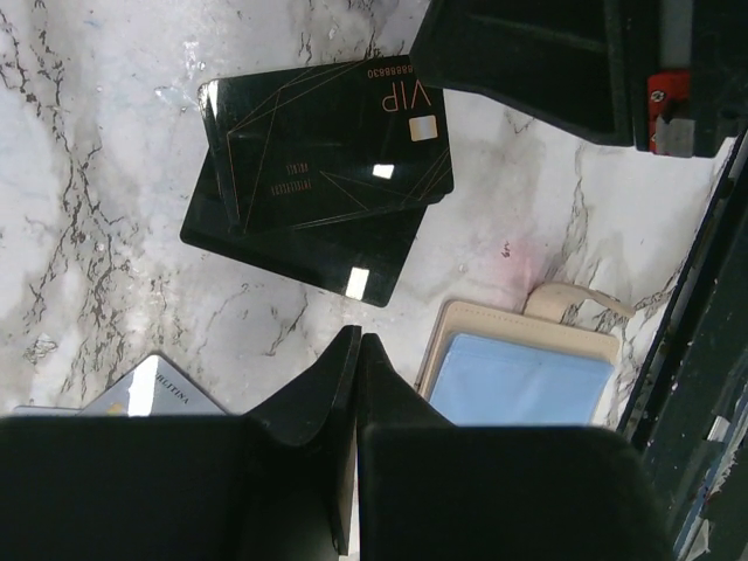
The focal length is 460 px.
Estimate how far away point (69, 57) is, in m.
0.142
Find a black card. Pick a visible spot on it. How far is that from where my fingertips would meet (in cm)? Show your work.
Where the fingertips would meet: pixel (357, 343), depth ≈ 14.9 cm
Black card: pixel (331, 143), depth ≈ 17.0 cm
Forward = object depth − fingertip depth = 17.0 − 14.9 = 2.1 cm
Right of the fingertips ≈ -1.1 cm
Down from the fingertips ≈ -7.2 cm
Total distance = √(forward² + right² + down²) = √(2.1² + (-1.1)² + (-7.2)²) = 7.6 cm
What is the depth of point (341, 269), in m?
0.184
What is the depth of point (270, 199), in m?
0.169
